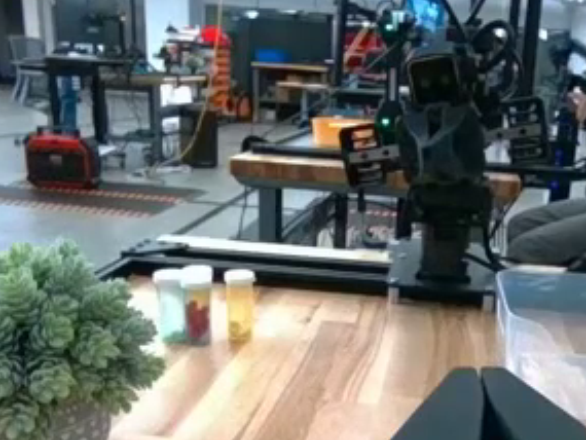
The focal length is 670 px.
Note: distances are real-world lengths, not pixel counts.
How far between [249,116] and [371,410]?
4.899 metres

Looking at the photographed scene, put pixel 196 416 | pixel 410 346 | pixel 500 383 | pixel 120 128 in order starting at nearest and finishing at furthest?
pixel 500 383
pixel 196 416
pixel 410 346
pixel 120 128

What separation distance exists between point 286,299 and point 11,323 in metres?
0.405

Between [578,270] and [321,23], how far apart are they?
14.615 ft

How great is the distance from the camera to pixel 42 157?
16.982 ft

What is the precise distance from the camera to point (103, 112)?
208.52 inches

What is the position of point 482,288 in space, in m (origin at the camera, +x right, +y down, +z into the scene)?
(0.205, 0.074, 0.701)

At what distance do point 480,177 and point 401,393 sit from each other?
283mm

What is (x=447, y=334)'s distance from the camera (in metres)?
0.634

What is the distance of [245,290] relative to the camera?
24.84 inches

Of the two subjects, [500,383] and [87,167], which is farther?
[87,167]

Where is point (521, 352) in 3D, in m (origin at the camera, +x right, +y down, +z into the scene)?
(0.171, 0.099, 0.475)

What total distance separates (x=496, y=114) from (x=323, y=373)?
315 millimetres

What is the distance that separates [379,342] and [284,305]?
133 mm

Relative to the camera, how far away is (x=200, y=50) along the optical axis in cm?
512.3

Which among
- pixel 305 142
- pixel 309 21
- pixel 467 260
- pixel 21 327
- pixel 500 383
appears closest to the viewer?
pixel 500 383

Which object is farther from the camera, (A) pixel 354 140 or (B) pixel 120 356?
(A) pixel 354 140

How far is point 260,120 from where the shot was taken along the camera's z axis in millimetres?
5270

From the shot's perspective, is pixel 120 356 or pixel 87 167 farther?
pixel 87 167

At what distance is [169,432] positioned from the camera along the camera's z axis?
470mm

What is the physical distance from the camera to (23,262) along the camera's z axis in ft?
1.311

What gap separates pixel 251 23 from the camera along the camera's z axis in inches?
198.77

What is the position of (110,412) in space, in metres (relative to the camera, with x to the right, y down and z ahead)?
(-0.102, 0.110, 0.398)
